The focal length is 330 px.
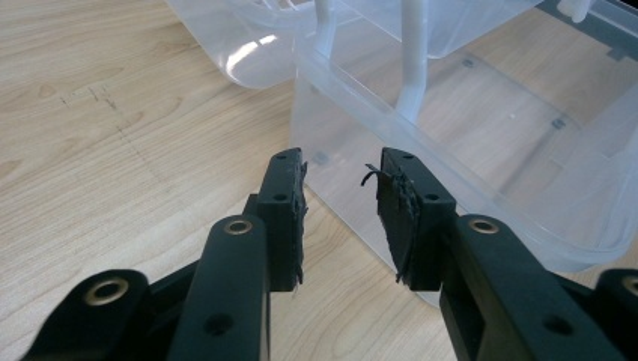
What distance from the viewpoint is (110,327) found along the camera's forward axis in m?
0.051

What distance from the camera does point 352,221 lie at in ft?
0.756

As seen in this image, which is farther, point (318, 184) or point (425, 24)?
point (318, 184)

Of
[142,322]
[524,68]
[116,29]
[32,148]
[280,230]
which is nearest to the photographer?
[142,322]

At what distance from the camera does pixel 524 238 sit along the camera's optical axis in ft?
0.409

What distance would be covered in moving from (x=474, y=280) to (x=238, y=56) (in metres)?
0.289

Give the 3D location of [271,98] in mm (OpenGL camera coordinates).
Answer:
(-42, 73, -292)

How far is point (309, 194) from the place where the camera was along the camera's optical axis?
0.240m

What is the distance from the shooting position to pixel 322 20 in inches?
6.65

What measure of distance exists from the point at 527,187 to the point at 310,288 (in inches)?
8.54

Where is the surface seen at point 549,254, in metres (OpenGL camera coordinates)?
(0.088, -0.028, -0.123)

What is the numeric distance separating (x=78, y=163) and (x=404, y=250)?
0.231 meters

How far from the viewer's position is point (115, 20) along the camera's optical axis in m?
0.316

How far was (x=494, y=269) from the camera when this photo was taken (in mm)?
61

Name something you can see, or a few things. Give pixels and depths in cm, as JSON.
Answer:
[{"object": "box wall", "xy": [467, 128], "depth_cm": 31.9}]

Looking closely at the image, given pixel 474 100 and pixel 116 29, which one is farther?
pixel 474 100

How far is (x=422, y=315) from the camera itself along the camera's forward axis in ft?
0.669
